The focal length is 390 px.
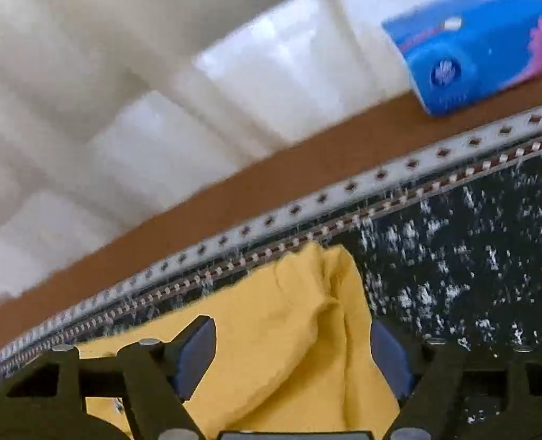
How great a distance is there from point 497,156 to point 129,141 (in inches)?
12.93

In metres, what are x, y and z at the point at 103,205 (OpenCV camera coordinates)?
(-0.191, -0.018, 0.424)

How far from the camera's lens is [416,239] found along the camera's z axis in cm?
21.6

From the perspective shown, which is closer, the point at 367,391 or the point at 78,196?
the point at 367,391

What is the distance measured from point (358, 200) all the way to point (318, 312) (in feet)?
0.31

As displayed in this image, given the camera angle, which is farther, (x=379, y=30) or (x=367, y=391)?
(x=379, y=30)

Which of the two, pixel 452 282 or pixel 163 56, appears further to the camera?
pixel 163 56

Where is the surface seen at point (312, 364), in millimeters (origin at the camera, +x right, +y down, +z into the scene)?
(20, 72, 187)

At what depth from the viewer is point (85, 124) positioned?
35.8 cm

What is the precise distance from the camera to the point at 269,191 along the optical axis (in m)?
0.33

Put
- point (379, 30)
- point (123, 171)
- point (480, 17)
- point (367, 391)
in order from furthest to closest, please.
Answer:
point (123, 171) > point (379, 30) > point (480, 17) > point (367, 391)

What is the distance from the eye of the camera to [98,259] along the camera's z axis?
0.45 meters

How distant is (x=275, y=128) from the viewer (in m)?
0.37

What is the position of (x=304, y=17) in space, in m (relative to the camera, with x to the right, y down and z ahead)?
(0.027, -0.177, 0.311)

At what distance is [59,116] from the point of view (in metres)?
0.35

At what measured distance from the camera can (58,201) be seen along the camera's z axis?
41.3cm

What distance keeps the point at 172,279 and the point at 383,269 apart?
180 millimetres

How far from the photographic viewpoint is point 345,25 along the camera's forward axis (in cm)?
31.4

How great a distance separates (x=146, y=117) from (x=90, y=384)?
1.071ft

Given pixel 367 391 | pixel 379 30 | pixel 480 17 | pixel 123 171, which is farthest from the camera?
pixel 123 171

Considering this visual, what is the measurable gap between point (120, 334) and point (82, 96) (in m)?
0.23

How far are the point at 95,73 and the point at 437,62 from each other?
295 millimetres

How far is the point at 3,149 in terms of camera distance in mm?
355
